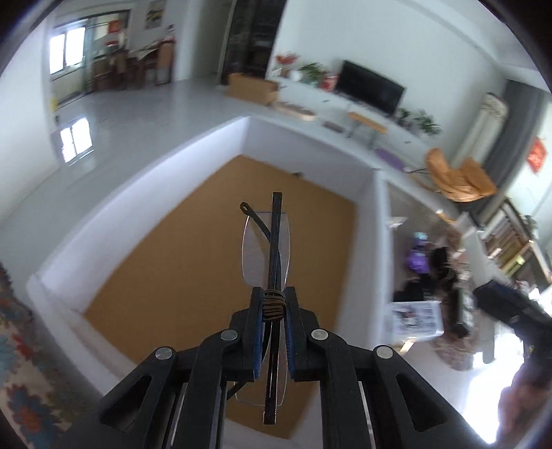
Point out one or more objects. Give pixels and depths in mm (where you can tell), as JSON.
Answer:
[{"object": "patterned cloth", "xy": [21, 345]}, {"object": "white printed packet", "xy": [417, 318], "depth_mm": 238}, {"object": "TV cabinet", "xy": [345, 100], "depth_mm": 2198}, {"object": "open white box", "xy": [145, 193], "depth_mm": 244}]

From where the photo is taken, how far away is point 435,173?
59.98 inches

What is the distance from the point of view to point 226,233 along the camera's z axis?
319mm

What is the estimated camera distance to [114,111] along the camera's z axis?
1.90 meters

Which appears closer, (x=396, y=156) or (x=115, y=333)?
(x=115, y=333)

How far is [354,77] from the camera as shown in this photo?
2.03 metres

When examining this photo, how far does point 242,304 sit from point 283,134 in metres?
0.34

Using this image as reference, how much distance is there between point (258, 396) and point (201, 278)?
16.3 centimetres

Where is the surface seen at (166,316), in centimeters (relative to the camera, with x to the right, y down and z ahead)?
(-12.4, 9.3, 22.2)

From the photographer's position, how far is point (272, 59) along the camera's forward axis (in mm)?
2205

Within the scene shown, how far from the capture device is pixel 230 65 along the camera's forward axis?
8.049 feet

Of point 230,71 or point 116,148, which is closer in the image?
point 116,148

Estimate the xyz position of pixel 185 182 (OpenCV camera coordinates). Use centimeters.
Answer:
(-14.0, -9.4, 32.6)

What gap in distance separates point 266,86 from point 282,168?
244.1cm

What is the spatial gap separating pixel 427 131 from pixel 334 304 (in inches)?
120.86

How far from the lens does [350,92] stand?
7.181 feet

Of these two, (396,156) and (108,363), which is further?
(396,156)

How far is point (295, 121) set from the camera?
224.3 cm
